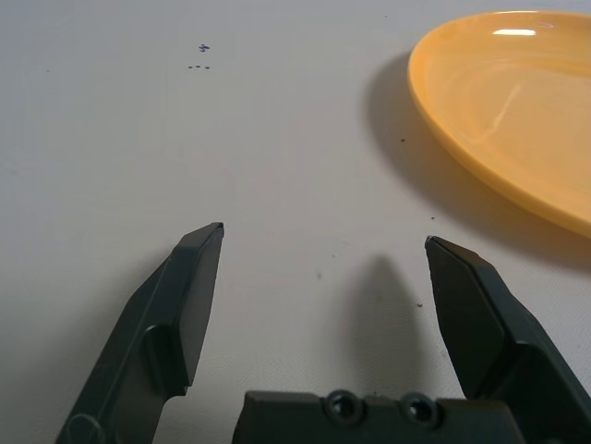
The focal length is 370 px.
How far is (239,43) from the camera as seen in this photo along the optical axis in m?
0.257

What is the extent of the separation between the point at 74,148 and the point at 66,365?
0.118 meters

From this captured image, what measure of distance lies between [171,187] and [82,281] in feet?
0.188

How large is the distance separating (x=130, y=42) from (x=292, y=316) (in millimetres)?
235

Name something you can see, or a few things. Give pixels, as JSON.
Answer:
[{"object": "yellow-orange plate", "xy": [517, 110]}]

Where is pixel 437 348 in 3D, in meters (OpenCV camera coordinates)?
(0.052, 0.045, 0.132)

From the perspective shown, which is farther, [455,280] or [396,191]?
[396,191]

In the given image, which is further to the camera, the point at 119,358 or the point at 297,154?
the point at 297,154

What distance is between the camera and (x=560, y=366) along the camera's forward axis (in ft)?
0.233

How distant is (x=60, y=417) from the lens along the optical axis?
11.8cm

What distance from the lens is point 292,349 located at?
0.132 metres

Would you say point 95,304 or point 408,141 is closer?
point 95,304

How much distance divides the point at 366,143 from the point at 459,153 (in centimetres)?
4.8

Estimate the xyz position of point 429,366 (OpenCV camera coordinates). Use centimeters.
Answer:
(4.8, 5.0, 12.8)

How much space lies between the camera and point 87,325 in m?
0.136

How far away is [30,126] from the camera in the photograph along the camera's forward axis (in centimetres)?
20.3

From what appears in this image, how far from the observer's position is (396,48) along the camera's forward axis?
254mm

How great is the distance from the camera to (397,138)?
0.653 ft
